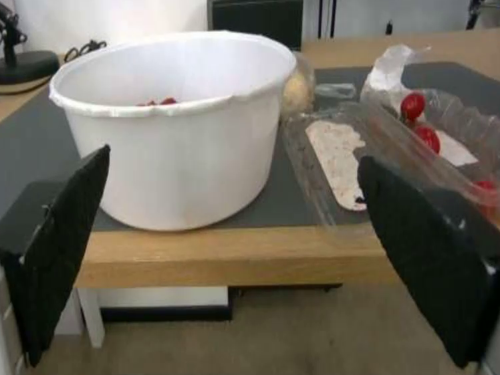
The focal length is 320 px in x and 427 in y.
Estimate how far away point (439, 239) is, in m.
0.084
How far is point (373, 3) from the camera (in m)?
2.727
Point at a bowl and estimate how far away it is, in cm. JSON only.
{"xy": [174, 126], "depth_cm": 23.3}
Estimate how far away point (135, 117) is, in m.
0.231
